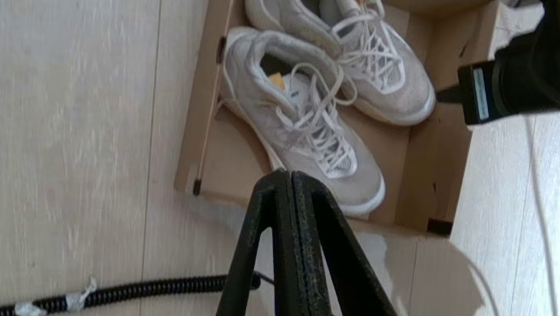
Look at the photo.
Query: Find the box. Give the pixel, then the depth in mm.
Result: (204, 95), 604 millimeters
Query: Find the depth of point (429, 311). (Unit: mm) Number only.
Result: 810
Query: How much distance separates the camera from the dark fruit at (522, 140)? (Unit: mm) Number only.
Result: dark fruit not visible
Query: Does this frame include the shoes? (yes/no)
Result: yes
